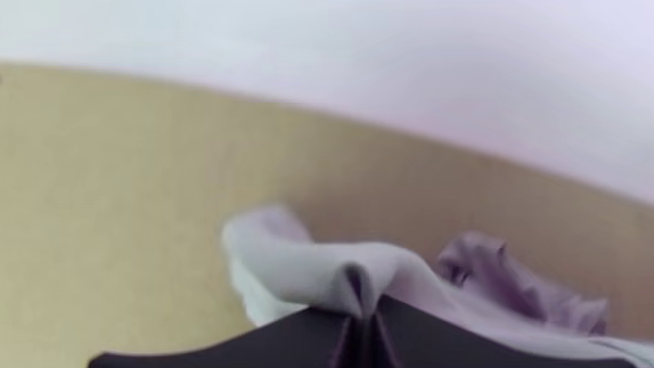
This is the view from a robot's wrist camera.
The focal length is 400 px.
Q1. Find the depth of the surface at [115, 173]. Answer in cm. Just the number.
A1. 29.7

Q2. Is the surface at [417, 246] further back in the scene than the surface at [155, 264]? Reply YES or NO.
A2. YES

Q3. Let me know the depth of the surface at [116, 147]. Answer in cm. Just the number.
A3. 30.9

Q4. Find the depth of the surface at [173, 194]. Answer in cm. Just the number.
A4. 30.3

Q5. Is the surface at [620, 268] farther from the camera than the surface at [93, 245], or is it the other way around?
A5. surface at [620, 268]

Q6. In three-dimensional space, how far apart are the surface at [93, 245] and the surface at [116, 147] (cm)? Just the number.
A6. 9.1

